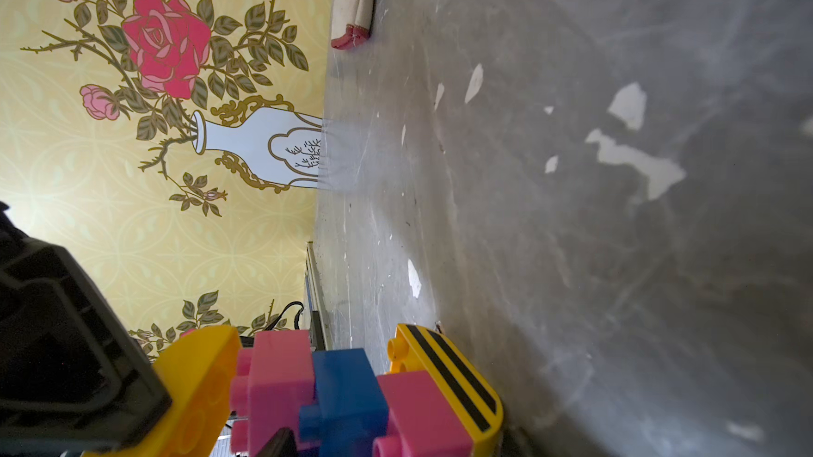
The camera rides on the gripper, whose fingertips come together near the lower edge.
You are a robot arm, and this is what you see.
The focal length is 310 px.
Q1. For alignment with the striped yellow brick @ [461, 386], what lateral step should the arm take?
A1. right by 18 mm

